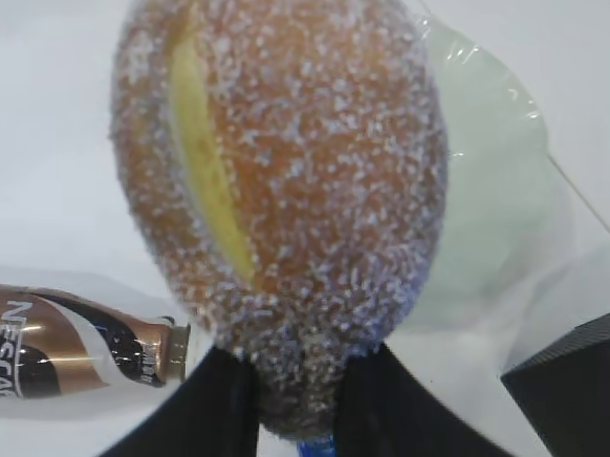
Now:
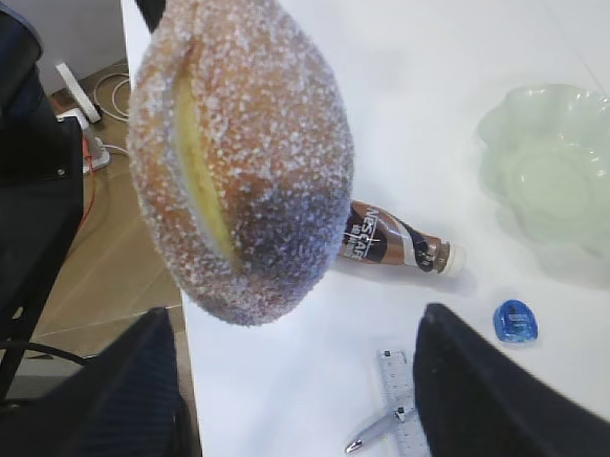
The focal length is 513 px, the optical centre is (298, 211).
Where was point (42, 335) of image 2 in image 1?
out of view
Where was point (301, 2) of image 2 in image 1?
out of view
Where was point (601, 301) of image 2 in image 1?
[465, 348]
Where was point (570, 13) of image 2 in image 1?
out of view
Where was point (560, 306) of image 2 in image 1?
hidden
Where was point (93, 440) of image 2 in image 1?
on the gripper
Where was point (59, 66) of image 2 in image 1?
out of view
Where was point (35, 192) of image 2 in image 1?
out of view
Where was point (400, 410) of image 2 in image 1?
out of view
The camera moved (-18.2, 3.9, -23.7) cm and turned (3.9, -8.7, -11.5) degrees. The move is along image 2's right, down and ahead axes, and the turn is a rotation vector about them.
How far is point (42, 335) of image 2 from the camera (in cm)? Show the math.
Match in image 1: out of view, so can't triangulate
Estimated depth: about 131.5 cm
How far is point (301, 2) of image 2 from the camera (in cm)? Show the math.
Match in image 1: out of view, so can't triangulate
Estimated depth: about 75.0 cm
